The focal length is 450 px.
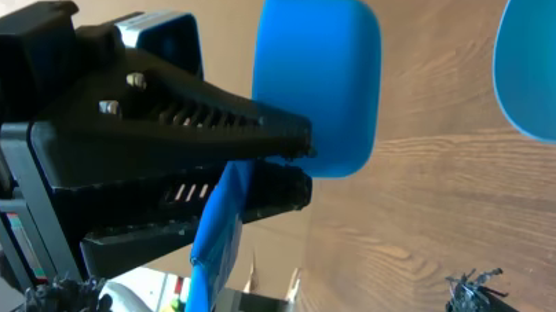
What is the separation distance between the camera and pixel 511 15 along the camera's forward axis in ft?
1.119

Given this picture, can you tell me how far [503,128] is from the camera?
47.0 cm

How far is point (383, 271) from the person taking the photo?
64.9 cm

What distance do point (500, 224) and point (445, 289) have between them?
10.6cm

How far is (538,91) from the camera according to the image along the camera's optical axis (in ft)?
1.086

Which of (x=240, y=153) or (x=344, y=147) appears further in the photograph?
(x=344, y=147)

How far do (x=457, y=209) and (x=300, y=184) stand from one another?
410 mm

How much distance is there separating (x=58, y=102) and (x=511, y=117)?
0.289 meters

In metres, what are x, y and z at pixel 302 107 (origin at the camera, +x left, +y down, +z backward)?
(-0.008, -0.017, -0.156)

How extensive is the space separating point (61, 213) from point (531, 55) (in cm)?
34.6

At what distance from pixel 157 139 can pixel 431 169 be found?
1.698ft

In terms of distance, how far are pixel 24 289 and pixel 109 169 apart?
0.065 m

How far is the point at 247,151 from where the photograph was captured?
136mm

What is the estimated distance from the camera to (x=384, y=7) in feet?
2.982

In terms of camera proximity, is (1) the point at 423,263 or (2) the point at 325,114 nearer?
(2) the point at 325,114

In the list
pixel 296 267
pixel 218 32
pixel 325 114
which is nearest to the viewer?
pixel 325 114

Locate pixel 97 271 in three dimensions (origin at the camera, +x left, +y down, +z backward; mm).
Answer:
(58, 37, -144)

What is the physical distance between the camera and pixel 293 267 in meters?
1.052

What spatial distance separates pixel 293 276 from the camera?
105.2cm

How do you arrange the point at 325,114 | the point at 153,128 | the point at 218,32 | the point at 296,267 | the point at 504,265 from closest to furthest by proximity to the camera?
1. the point at 153,128
2. the point at 325,114
3. the point at 504,265
4. the point at 218,32
5. the point at 296,267

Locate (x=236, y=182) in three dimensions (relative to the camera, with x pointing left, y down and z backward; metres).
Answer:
(0.013, 0.008, -0.138)

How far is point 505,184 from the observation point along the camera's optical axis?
17.58 inches

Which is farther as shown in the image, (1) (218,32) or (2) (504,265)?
(1) (218,32)
